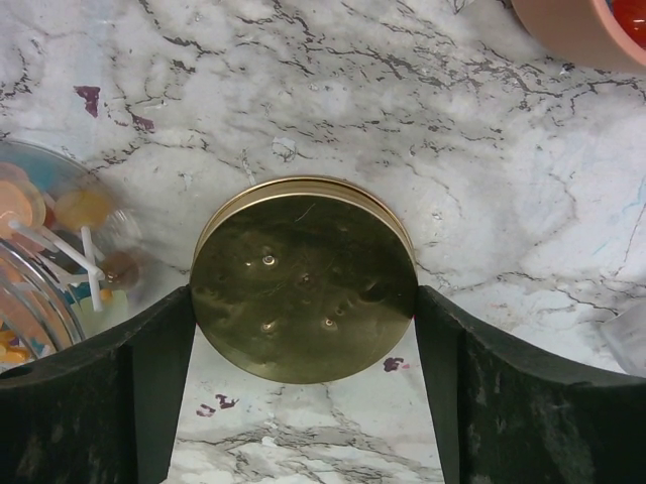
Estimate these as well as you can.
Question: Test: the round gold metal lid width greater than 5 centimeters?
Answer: Yes

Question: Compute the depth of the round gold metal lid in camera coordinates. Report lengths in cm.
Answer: About 13.8 centimeters

